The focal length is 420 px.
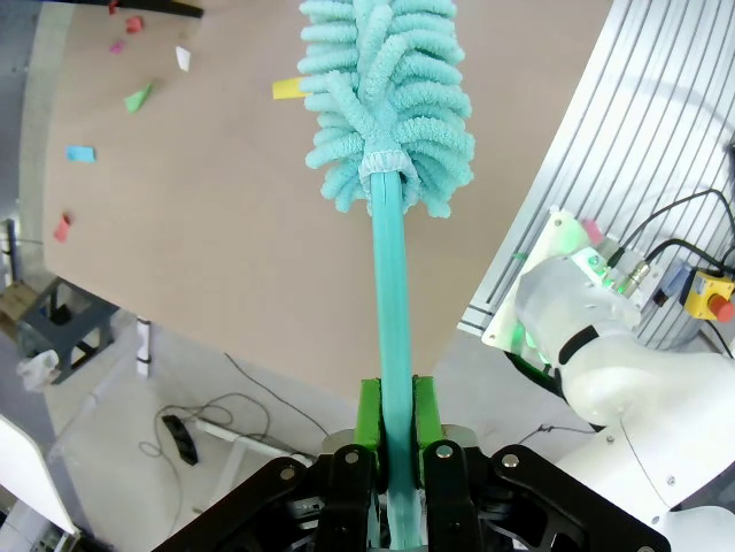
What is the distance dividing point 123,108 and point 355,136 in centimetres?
42.8

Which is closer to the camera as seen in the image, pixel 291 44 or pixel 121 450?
pixel 291 44

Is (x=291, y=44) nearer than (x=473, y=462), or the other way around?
(x=473, y=462)

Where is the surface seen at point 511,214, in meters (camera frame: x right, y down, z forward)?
(0.150, -0.074, 0.429)

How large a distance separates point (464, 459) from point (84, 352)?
78.95 inches

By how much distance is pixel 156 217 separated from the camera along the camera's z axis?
461 mm

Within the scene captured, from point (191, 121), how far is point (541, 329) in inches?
19.90

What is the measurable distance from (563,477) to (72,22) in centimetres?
62.4

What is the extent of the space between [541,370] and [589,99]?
0.412 m

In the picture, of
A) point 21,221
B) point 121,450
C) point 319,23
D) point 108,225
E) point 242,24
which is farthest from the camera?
point 121,450

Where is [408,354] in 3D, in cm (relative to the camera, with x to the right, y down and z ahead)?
(1.1, 2.2, 12.7)

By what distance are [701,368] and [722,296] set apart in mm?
379

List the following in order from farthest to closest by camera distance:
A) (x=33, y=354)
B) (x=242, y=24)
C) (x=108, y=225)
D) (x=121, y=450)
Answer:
1. (x=121, y=450)
2. (x=33, y=354)
3. (x=108, y=225)
4. (x=242, y=24)

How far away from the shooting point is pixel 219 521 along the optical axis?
8.0 cm

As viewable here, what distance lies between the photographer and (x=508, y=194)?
420mm

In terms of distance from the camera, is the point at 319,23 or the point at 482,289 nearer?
the point at 319,23

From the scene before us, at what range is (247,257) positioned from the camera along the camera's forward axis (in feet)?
1.555

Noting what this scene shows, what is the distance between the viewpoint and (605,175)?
52.8cm

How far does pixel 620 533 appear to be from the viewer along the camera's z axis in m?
0.067

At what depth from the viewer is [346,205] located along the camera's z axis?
0.145m

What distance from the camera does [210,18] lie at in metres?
0.355

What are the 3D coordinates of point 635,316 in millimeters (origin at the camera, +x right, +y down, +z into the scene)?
(388, 49, 530)

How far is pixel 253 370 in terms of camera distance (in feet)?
5.455
